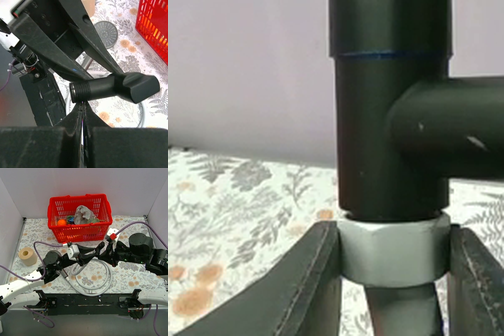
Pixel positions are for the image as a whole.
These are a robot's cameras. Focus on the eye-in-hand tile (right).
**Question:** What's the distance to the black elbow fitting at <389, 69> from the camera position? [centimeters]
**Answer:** approx. 12.6cm

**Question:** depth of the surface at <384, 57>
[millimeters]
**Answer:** approx. 126mm

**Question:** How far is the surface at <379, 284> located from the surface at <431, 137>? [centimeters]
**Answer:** approx. 3.3cm

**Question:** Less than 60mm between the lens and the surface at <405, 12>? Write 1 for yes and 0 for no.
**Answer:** 0

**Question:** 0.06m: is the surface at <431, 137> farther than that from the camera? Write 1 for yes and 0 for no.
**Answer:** 1

